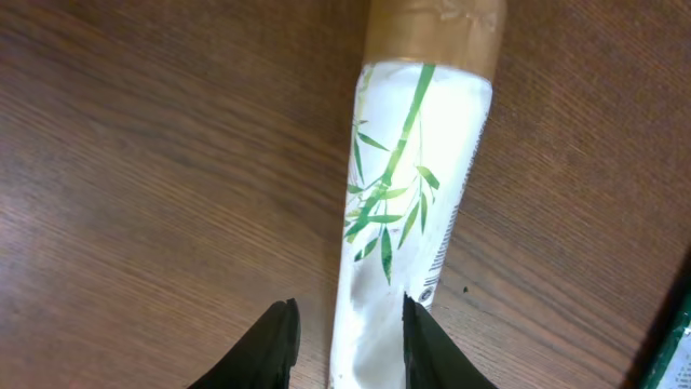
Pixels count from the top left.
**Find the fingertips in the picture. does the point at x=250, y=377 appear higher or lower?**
lower

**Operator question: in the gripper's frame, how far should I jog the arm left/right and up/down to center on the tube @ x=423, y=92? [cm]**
2.8 to the right, 5.2 up

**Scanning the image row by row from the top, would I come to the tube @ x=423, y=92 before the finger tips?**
yes

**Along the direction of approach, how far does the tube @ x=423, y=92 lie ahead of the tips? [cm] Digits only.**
5.4

